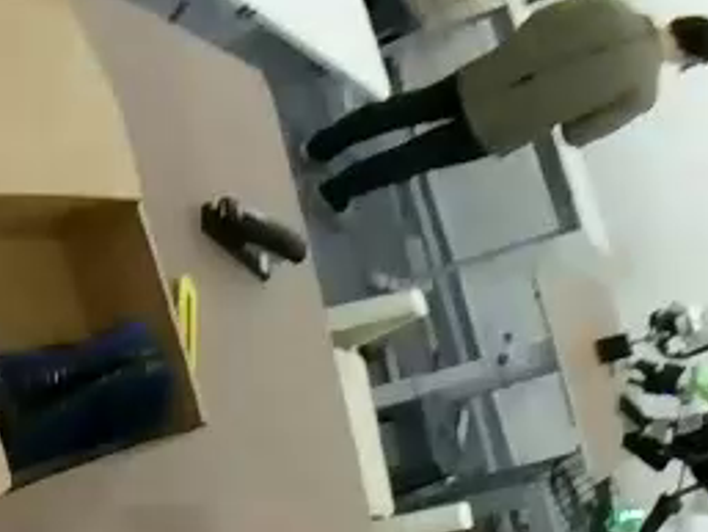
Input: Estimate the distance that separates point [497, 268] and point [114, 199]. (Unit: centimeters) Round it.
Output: About 377 cm apart.
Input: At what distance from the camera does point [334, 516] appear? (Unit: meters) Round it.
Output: Its depth is about 1.05 m.
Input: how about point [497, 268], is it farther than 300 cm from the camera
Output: yes
